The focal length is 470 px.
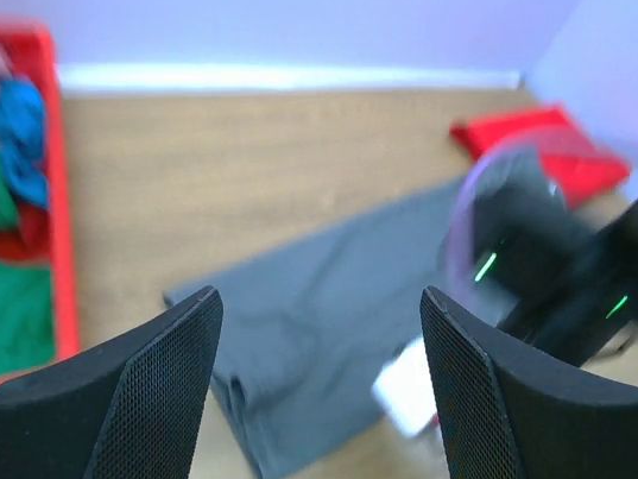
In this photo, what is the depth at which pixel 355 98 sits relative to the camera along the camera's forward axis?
29.76 inches

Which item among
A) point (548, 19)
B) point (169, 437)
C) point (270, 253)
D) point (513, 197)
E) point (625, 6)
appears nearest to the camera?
point (169, 437)

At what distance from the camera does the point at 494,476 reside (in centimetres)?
8.0

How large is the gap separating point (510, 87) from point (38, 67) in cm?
81.3

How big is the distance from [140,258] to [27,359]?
0.139 metres

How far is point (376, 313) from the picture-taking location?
510mm

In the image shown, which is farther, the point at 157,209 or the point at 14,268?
the point at 157,209

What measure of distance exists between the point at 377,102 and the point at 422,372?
22.96 inches

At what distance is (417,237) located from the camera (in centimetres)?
59.8

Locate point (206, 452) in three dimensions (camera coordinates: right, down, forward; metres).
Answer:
(-0.095, 0.179, 0.393)

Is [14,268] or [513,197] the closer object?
[513,197]

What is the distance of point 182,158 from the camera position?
1.914 feet

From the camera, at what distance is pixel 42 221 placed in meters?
0.453

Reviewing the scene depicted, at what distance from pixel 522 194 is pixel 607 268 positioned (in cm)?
6.8

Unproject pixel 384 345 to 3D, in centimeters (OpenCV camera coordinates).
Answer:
(6.9, 11.1, 48.8)

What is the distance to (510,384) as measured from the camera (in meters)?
0.073

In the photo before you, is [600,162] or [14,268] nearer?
[14,268]

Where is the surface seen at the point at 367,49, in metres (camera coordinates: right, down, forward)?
(0.081, -0.315, 0.765)

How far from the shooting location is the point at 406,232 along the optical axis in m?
0.597

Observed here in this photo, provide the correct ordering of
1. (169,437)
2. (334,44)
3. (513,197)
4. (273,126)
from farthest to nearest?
(334,44) → (273,126) → (513,197) → (169,437)

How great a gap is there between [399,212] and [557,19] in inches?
22.86

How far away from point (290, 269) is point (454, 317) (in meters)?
0.410

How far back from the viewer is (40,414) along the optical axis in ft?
0.205
